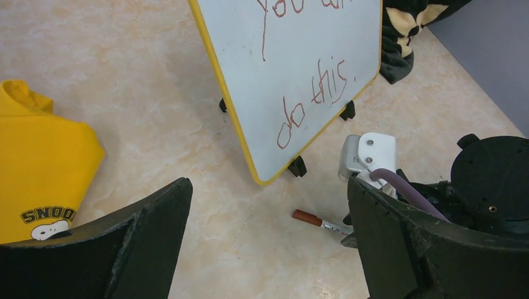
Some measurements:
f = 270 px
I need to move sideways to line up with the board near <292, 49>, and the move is 0.027 m to the right.
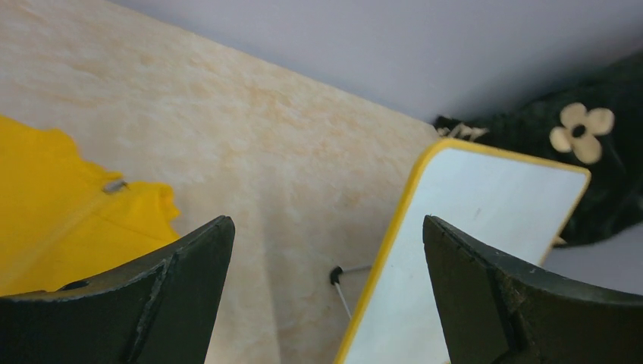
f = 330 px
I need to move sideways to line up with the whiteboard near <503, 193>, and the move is 0.155 m to the right.
